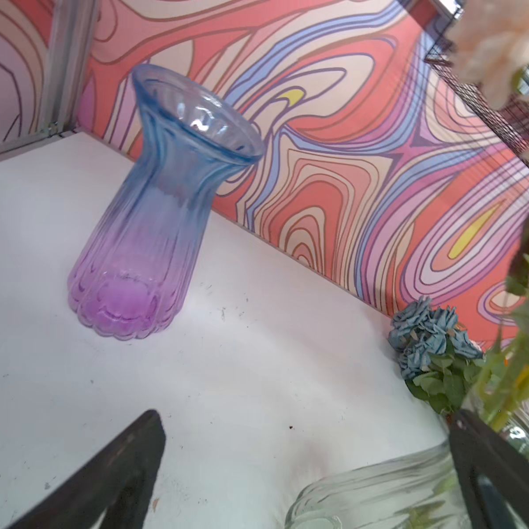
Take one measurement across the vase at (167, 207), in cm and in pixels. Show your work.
True size: about 22.9 cm
Endpoints: (128, 338), (204, 89)
Apparent size = sqrt((204 - 128)^2 + (338 - 89)^2) = 260 px
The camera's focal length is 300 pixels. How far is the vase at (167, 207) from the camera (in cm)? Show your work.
Distance from the camera = focal length * true size / apparent size = 300 * 22.9 / 260 = 26.4 cm
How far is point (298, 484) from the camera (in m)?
0.302
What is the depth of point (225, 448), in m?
0.284
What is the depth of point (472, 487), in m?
0.084
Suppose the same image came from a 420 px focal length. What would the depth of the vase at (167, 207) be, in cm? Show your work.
Distance from the camera = focal length * true size / apparent size = 420 * 22.9 / 260 = 37.0 cm
